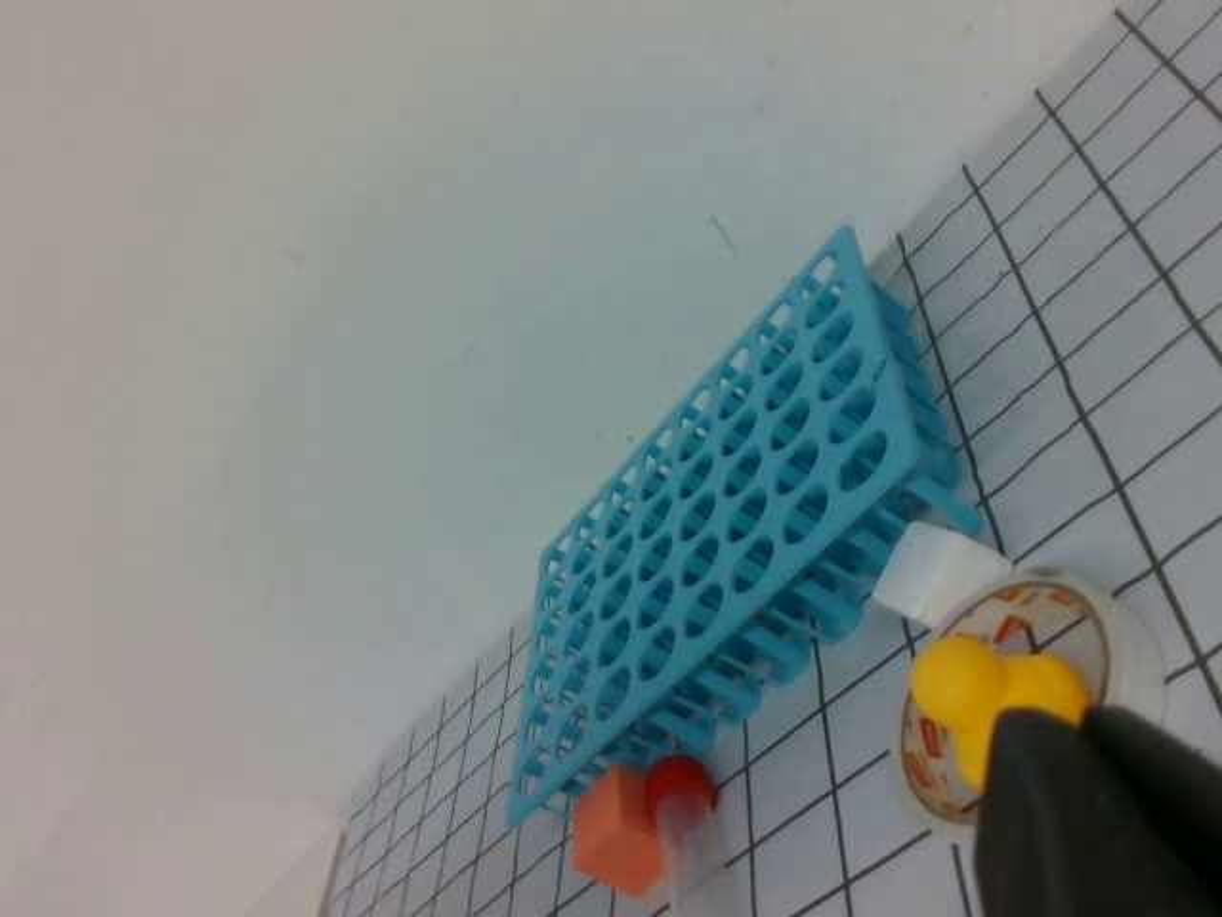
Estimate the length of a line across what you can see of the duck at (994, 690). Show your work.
Actual size ≈ 3.8 cm
Opposite edges: (942, 726), (1048, 654)
Apparent size = √((1048 − 942)² + (726 − 654)²) = 128 px
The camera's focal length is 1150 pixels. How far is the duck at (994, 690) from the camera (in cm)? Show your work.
Depth = focal length × actual size ÷ apparent size = 1150 × 3.8 ÷ 128 = 34.1 cm
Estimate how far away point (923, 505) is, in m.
0.440
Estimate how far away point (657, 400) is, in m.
0.668
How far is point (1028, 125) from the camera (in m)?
0.538
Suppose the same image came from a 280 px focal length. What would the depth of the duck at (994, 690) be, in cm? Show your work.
Depth = focal length × actual size ÷ apparent size = 280 × 3.8 ÷ 128 = 8.3 cm
